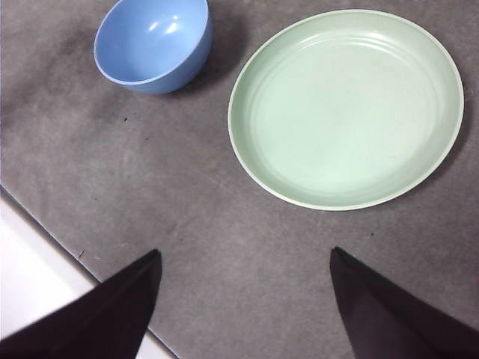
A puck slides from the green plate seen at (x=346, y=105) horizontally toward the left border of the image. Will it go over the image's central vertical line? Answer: yes
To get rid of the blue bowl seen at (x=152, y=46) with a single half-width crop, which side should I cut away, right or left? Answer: left
